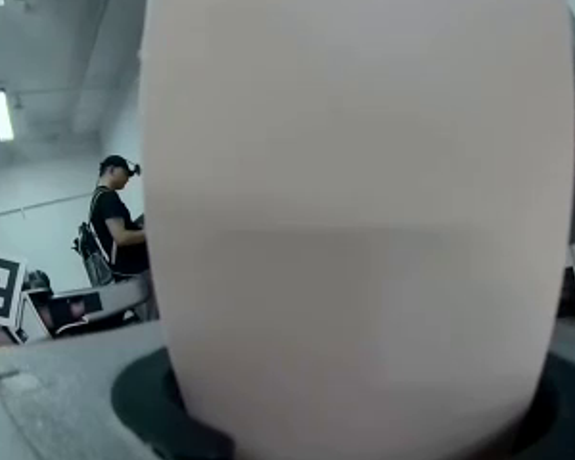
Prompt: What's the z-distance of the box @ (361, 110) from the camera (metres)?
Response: 0.043 metres

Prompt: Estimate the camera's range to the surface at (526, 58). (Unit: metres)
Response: 0.033 metres

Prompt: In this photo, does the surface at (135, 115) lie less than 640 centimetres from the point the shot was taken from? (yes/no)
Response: Yes

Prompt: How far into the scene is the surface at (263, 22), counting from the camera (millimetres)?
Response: 42 millimetres

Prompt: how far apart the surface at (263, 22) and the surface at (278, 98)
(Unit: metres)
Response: 0.014 metres

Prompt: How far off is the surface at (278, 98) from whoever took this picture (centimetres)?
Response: 4.6 centimetres

